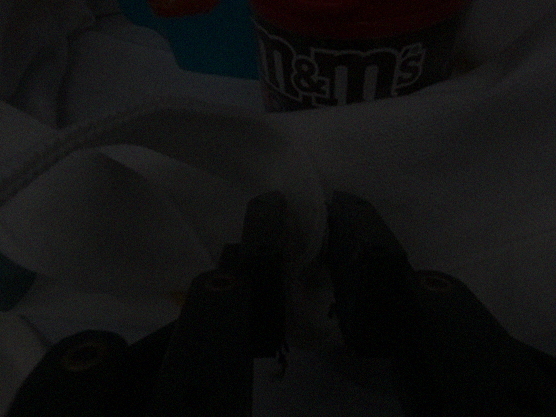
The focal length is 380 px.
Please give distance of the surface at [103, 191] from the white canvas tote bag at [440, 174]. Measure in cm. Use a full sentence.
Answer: The real-world distance between the surface at [103, 191] and the white canvas tote bag at [440, 174] is approximately 8.3 cm.
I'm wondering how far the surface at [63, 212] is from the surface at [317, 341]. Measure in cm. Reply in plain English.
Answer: Straight-line distance, the surface at [317, 341] to the surface at [63, 212]: 7.2 cm.
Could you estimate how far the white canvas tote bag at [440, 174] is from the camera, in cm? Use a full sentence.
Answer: Measured from the camera, the white canvas tote bag at [440, 174] is 9.8 cm away.
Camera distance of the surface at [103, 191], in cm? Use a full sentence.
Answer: Relative to the camera, the surface at [103, 191] sits at a depth of 8.7 cm.
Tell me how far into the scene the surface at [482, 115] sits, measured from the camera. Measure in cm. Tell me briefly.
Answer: The surface at [482, 115] is at a depth of 8.9 cm.
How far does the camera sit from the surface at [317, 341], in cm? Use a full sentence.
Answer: Seen from the camera, the surface at [317, 341] lies at a depth of 10.2 cm.
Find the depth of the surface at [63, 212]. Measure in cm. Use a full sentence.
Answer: In this image, the depth of the surface at [63, 212] is roughly 8.9 cm.
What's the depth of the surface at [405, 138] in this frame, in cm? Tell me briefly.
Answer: The depth of the surface at [405, 138] is 9.3 cm.
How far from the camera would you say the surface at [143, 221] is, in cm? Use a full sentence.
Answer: The surface at [143, 221] lies at roughly 9.7 cm from the camera.
